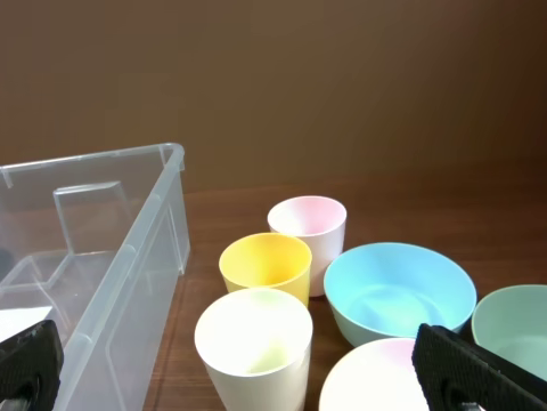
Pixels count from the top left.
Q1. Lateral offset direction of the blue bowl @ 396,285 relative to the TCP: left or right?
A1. right

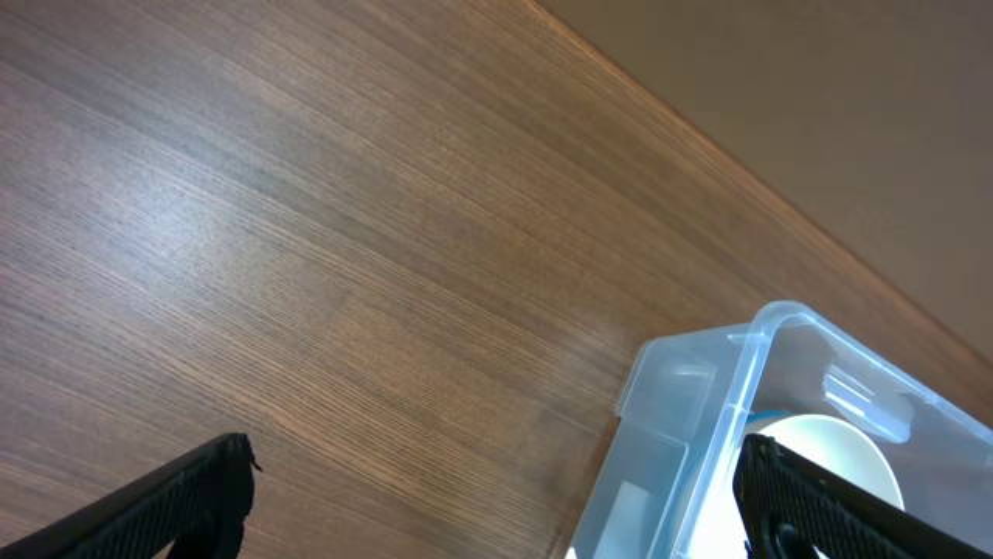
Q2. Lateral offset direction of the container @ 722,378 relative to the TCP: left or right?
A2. right

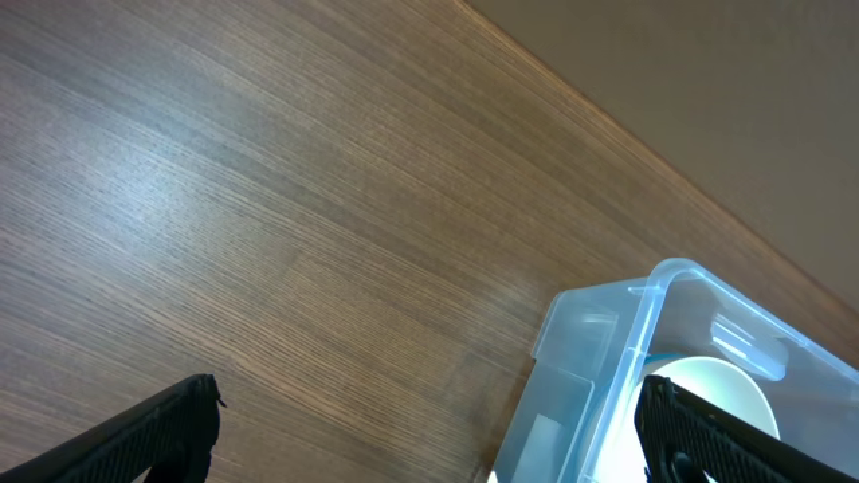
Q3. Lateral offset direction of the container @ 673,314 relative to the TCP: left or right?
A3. right

